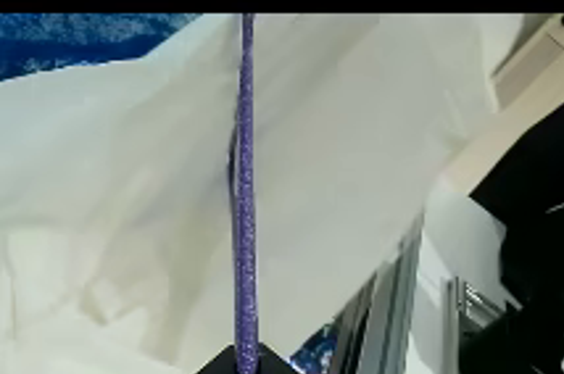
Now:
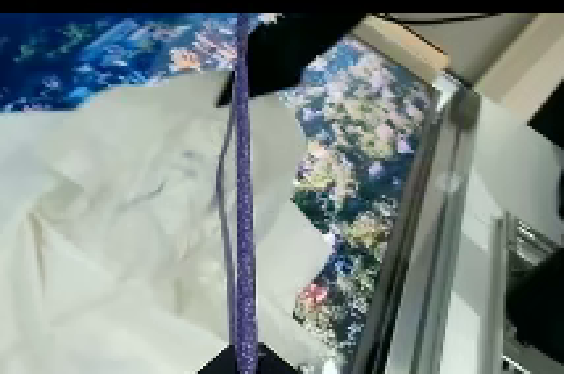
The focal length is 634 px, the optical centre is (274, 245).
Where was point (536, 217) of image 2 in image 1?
[480, 283]
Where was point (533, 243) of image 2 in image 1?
[480, 306]
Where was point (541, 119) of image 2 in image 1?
[481, 192]
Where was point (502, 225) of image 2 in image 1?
[451, 288]
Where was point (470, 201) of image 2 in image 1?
[422, 263]
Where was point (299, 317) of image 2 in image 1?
hidden
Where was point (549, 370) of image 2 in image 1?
out of view
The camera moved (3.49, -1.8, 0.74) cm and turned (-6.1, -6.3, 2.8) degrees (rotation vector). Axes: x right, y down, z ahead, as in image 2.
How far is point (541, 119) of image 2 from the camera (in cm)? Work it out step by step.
In image 1: (481, 192)
Lens distortion: small
Corrected for the turn = (481, 192) rotated by (6.1, 6.3, -2.8) degrees = (561, 107)
Parallax in x = 561 - 541 = 20 px
Pixels from centre = 561 - 274 = 287 px
Depth = (focal length * move right - pixels from centre * move ahead) / parallax = (634 * 3.49 - 287 * 0.74) / 20 = (2212.66 - 212.38) / 20 = 2000.28 / 20 = 100.0 cm
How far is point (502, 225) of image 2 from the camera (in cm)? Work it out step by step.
In image 1: (451, 288)
Lens distortion: small
Corrected for the turn = (451, 288) rotated by (6.1, 6.3, -2.8) degrees = (529, 210)
Parallax in x = 529 - 502 = 27 px
Pixels from centre = 529 - 274 = 255 px
Depth = (focal length * move right - pixels from centre * move ahead) / parallax = (634 * 3.49 - 255 * 0.74) / 27 = (2212.66 - 188.7) / 27 = 2023.96 / 27 = 75.0 cm
